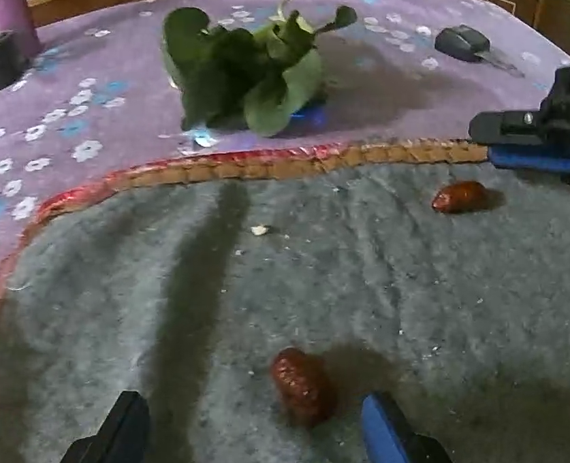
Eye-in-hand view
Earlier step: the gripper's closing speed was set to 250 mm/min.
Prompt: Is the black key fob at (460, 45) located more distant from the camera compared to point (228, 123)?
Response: yep

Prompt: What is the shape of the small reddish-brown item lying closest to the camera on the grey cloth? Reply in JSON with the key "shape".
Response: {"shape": "oval"}

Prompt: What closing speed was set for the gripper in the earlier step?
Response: The gripper's closing speed was set to 250 mm/min.

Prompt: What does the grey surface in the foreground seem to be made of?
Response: It seems to be made of a soft, felt-like fabric.

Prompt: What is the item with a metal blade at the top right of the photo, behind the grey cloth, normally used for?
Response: It looks like a key, which is normally used to unlock and start a vehicle.

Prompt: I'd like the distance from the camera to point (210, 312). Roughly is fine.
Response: 0.17 meters

